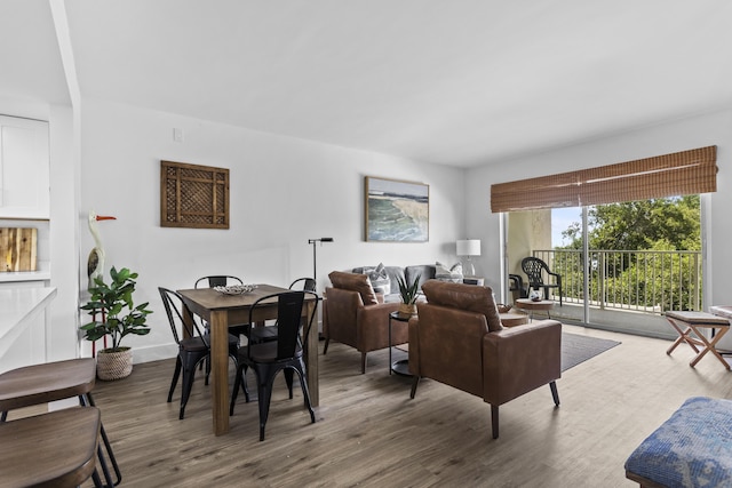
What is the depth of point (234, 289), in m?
3.05
